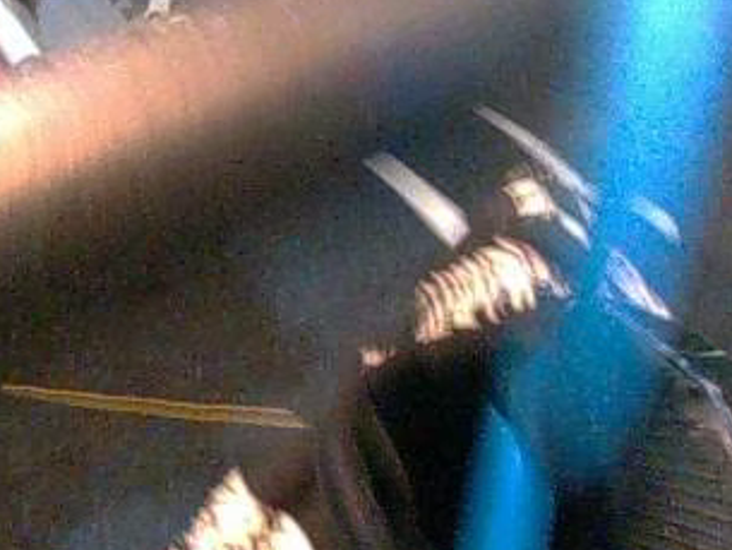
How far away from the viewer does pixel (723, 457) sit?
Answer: 86 millimetres
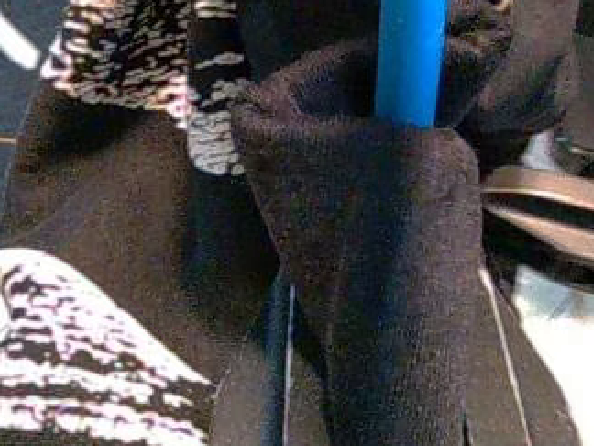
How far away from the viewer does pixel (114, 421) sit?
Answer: 104 millimetres
